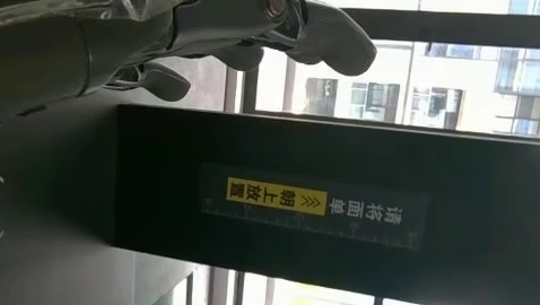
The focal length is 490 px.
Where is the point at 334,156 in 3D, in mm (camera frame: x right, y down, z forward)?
(56, 4, 430)

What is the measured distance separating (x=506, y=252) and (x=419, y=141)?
0.375ft

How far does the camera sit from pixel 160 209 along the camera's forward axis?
1.585 feet

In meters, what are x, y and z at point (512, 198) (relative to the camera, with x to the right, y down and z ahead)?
(0.193, 0.037, 0.397)

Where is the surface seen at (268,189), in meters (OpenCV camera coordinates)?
(-0.002, 0.034, 0.450)

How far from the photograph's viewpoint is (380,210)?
0.424 meters

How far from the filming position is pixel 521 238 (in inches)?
15.67

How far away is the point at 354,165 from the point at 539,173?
14.3 cm

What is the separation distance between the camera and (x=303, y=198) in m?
0.442

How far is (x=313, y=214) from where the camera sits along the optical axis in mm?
441

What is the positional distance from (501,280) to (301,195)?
180mm

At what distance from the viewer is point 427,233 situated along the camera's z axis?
416 mm

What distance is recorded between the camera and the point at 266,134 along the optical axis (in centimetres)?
44.5

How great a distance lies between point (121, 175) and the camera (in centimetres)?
49.3

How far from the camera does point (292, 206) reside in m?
0.445

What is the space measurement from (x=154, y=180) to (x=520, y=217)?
0.327 m

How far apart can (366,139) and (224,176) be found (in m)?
0.135

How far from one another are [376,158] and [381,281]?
110mm
